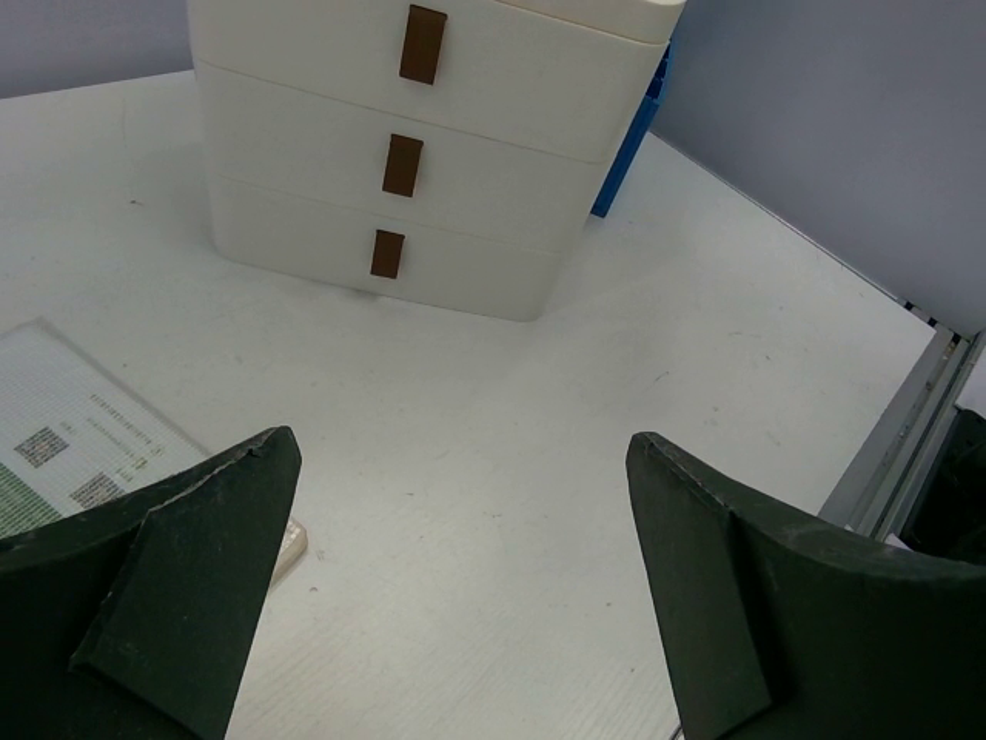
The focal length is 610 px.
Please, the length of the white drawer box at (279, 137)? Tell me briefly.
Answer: 25.5 cm or so.
